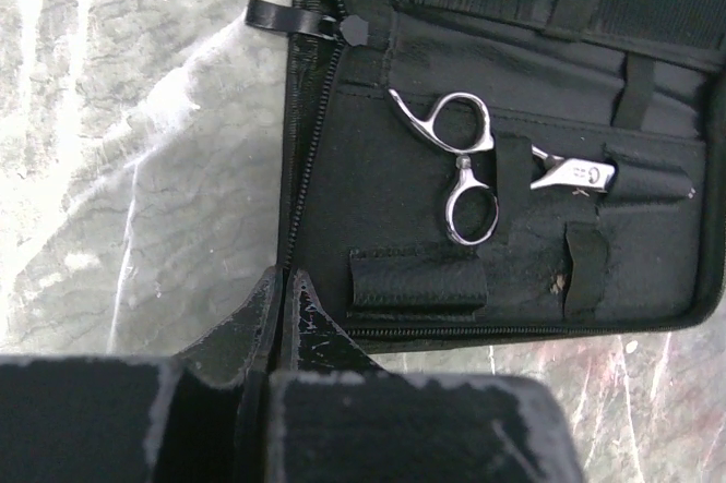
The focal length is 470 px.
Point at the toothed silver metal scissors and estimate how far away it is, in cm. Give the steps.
Location: (574, 172)
Opposite edges: (438, 100), (493, 232)
Span in the image = √((493 − 438)² + (232 − 100)²) = 143 px
Actual span ≈ 5.4 cm
Distance from the camera = focal length × actual span ÷ span in the image = 470 × 5.4 ÷ 143 = 17.7 cm
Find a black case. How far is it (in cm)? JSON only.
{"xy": [604, 51], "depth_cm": 19.4}
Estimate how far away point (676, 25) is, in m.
0.199
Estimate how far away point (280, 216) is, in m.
0.158
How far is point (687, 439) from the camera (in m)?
0.243
